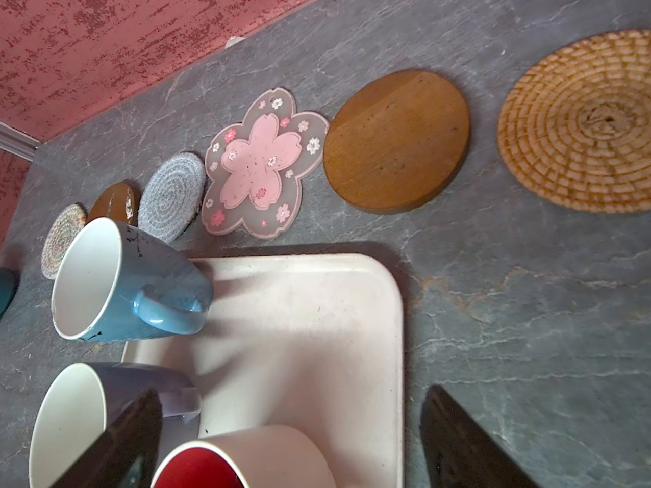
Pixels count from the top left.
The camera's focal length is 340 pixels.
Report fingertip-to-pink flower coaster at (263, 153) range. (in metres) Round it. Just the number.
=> 0.27
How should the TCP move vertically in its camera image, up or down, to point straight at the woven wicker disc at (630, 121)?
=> up
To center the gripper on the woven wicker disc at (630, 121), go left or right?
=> right
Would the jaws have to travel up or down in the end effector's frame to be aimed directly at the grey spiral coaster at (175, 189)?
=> down
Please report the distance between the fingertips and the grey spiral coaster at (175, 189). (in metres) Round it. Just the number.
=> 0.33
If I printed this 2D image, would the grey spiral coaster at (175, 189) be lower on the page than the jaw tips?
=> no
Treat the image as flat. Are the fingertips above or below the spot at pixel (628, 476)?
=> above
